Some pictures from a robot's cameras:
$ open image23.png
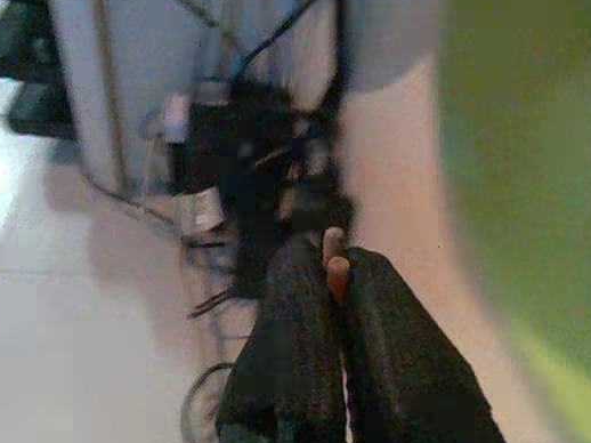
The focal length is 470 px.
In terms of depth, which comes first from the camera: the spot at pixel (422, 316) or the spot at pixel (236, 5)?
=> the spot at pixel (422, 316)
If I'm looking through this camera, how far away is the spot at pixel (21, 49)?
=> 57.5 cm
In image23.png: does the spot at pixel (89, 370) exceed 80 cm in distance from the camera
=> no
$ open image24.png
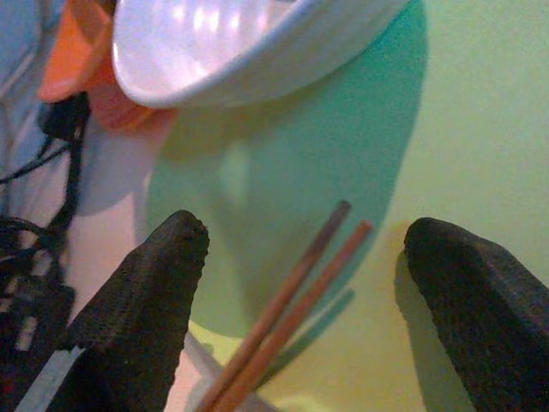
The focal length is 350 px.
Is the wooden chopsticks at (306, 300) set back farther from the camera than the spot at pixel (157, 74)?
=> no
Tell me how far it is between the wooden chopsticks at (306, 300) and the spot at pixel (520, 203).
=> 6.7 cm
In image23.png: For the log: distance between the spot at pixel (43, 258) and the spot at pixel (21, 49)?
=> 27.0 cm
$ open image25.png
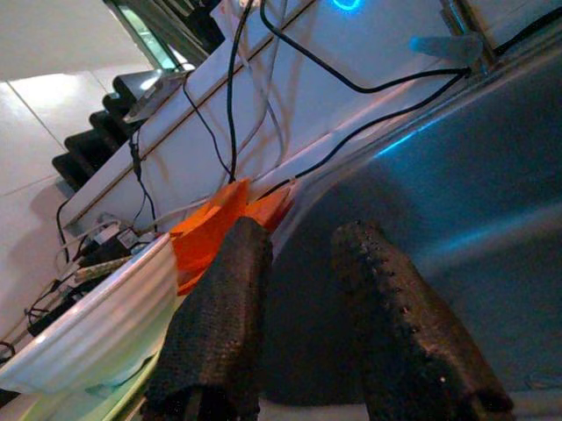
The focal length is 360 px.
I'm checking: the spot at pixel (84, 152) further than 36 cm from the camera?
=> yes
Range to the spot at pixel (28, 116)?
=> 94.3 cm
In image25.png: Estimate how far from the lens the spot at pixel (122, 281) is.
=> 24.3 cm
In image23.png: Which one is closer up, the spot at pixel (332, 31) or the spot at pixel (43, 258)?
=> the spot at pixel (332, 31)
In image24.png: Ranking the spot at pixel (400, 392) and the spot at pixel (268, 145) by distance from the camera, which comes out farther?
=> the spot at pixel (268, 145)
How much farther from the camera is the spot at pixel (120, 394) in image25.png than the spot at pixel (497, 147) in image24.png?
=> 15.3 cm
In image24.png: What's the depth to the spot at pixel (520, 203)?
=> 9.2 cm
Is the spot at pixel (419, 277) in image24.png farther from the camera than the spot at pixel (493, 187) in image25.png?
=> no
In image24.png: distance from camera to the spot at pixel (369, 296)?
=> 10.6 cm
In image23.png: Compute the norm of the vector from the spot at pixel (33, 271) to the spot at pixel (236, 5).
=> 42.8 cm
